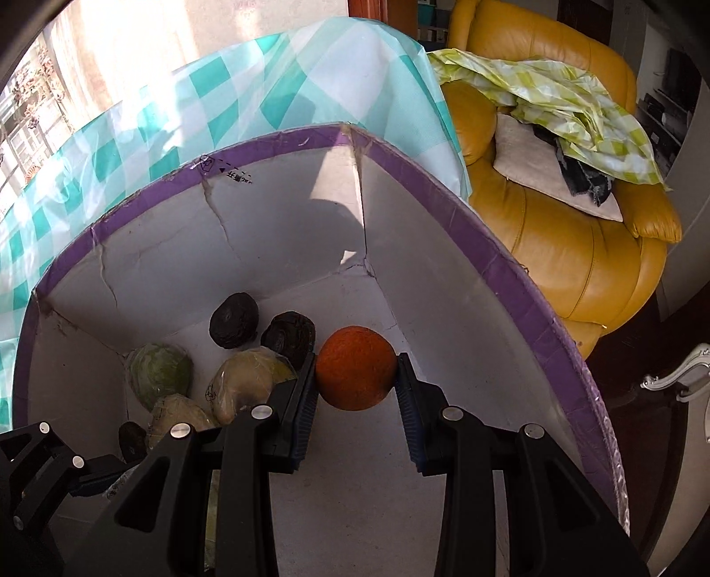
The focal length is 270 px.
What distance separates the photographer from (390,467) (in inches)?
5.43

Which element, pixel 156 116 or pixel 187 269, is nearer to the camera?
pixel 187 269

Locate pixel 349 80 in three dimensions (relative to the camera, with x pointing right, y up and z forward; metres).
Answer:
(-0.005, 0.134, 0.133)

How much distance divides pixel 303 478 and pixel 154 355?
0.13m

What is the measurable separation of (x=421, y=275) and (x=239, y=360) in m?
0.10

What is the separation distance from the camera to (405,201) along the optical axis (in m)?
0.11

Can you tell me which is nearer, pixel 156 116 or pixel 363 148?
pixel 363 148

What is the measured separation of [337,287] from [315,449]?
11.2cm

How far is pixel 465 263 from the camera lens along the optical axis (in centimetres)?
8.7

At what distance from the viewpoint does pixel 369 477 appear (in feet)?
0.45

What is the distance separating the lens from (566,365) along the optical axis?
0.184ft

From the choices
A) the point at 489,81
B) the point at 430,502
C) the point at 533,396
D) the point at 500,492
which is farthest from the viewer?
the point at 489,81

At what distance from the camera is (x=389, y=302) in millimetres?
187

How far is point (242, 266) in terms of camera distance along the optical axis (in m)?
0.17

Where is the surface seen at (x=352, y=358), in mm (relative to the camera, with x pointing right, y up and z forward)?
(-2, -24, 102)

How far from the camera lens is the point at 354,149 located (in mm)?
121

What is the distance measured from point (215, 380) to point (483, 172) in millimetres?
679

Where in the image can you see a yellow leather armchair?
(577, 249)

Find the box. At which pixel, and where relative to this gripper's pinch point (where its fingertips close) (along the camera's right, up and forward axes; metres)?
(510, 275), offset (0.043, 0.042, -0.060)
